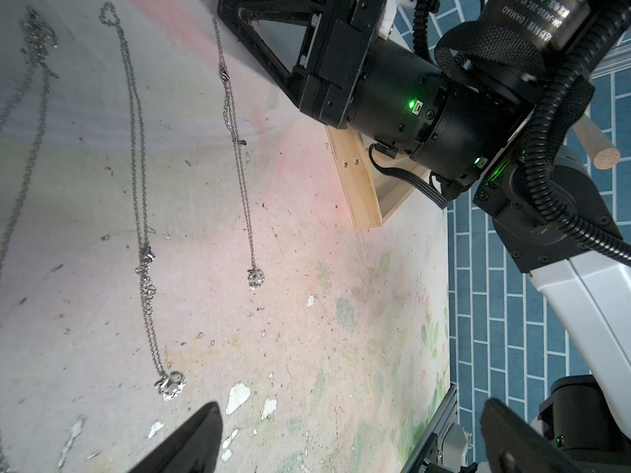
Input: Q: lateral offset of the pendant seen at 169,386 from the end effector's fingertips.
Output: 11.3 centimeters to the left, more or less.
Input: How far must the end effector move forward until its tips are level with the pendant seen at 169,386?
Output: Approximately 5.0 centimeters.
